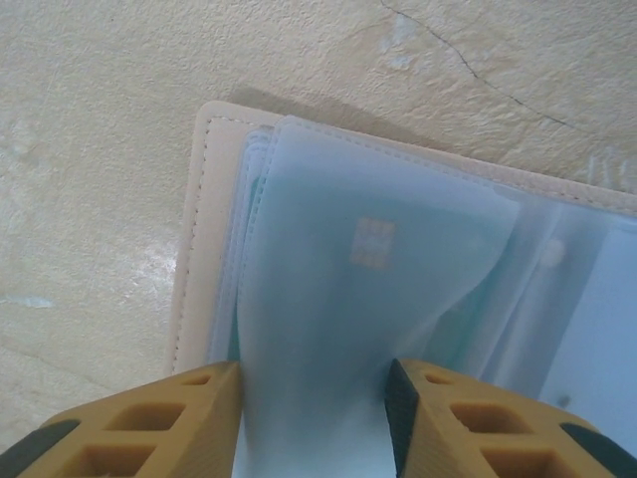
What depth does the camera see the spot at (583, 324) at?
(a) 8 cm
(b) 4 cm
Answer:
a
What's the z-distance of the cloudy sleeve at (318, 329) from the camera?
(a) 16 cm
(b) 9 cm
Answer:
b
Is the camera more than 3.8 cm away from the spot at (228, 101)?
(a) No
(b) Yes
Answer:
b
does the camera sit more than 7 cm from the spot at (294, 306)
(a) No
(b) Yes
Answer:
b
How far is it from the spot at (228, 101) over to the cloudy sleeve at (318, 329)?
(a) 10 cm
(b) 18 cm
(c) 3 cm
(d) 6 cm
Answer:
d
